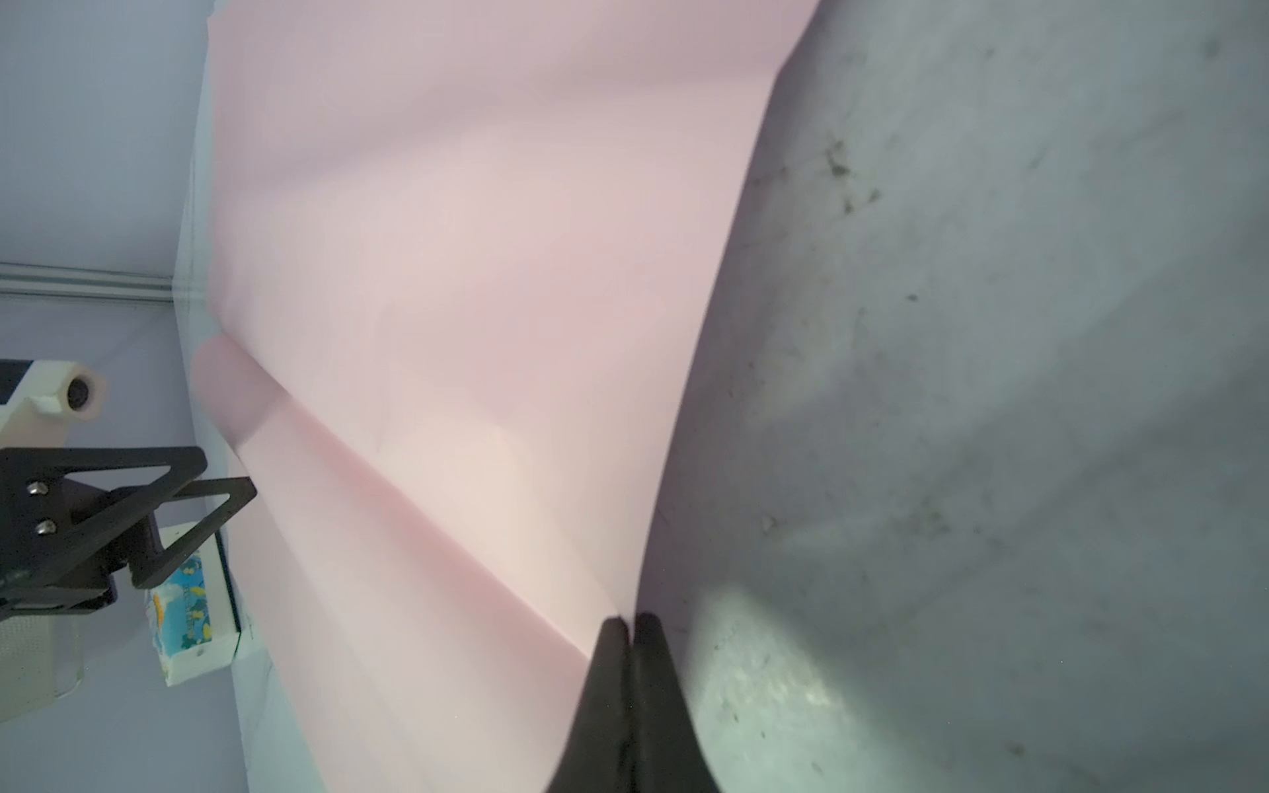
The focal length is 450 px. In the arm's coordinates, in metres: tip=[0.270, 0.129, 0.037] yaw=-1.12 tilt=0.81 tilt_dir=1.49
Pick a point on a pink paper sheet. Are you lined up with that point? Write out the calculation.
Pink paper sheet: at (482, 166)
Going straight down, the gripper lands at: (680, 595)
Error right in the picture ≈ -0.047 m
Error up in the picture ≈ 0.100 m
Picture right, in the arm's axes = (cos(yaw), sin(yaw)) = (cos(-1.12), sin(-1.12)) = (0.436, -0.900)
Picture up, in the arm's axes = (-sin(yaw), cos(yaw)) = (0.900, 0.436)
Move = error right × picture right + error up × picture up = -0.047 × (0.436, -0.900) + 0.100 × (0.900, 0.436) = (0.070, 0.086) m
New position = tip + move = (0.270, 0.129) + (0.070, 0.086) = (0.340, 0.215) m
Distance to move = √(0.070² + 0.086²) = 0.111 m
Lined up (within 0.02 m)? 0.111 ≥ 0.02, so no
